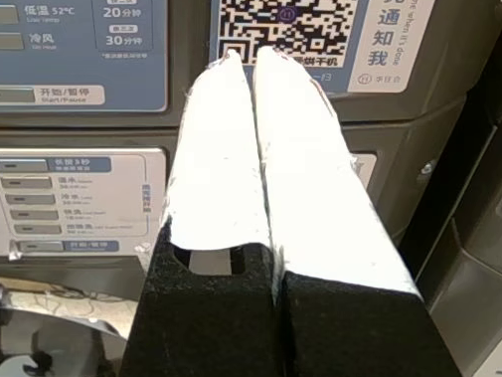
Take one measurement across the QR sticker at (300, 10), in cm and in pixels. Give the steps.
True size ≈ 6.2 cm
Opposite edges: (220, 6), (356, 13)
Size in pixels = √((356 - 220)² + (13 - 6)²) = 136 px
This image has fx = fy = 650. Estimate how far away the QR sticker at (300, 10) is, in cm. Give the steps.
Depth = focal length · true size / size in pixels = 650 · 6.2 / 136 = 29.6 cm
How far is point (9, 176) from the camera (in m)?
0.360
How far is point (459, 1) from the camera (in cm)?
29.4
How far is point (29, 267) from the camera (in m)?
0.428
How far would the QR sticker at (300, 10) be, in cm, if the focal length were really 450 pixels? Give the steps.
Depth = focal length · true size / size in pixels = 450 · 6.2 / 136 = 20.5 cm
